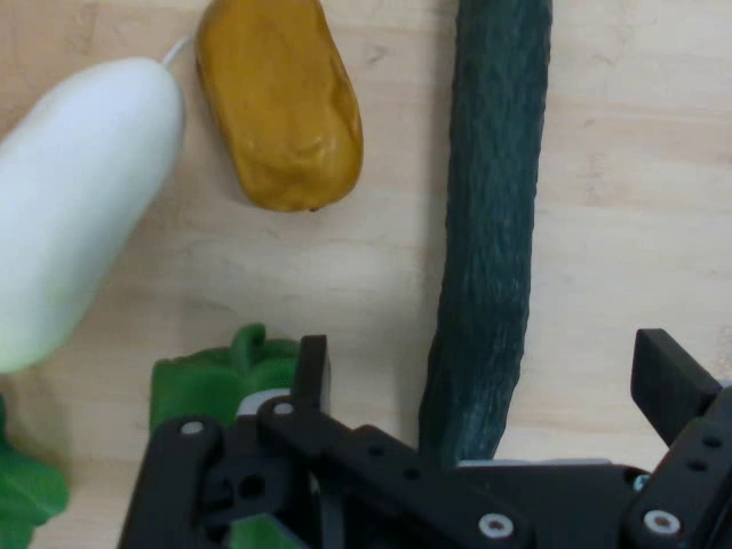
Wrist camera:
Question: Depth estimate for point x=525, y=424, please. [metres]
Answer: It's 0.296 m away.

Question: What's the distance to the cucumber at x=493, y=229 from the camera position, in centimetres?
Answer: It's 26.6 cm away.

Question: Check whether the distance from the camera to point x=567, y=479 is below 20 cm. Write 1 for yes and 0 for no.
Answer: 1

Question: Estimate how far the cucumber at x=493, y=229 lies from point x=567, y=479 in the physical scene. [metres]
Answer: Roughly 0.162 m.

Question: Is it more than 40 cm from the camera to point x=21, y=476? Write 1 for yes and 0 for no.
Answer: 0

